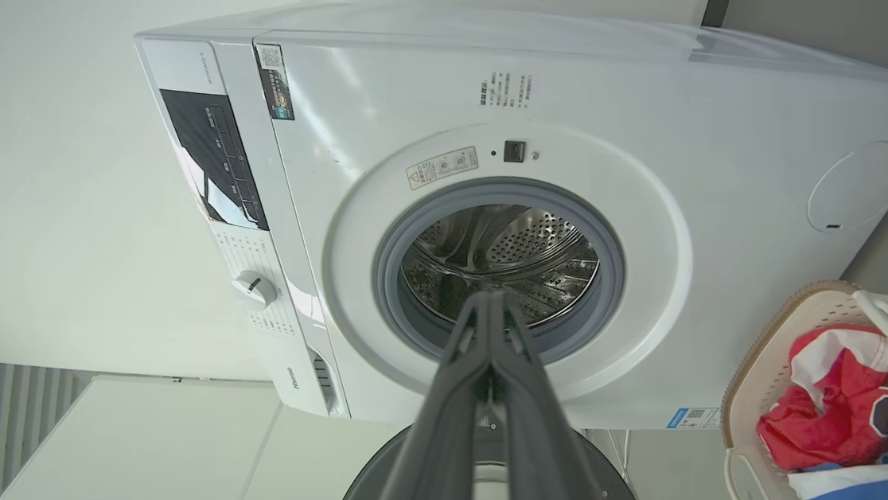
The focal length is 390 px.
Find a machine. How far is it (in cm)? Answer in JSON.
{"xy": [694, 159], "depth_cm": 40.6}
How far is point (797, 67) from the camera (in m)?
0.36
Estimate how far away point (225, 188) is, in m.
0.45
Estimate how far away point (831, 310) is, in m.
0.44
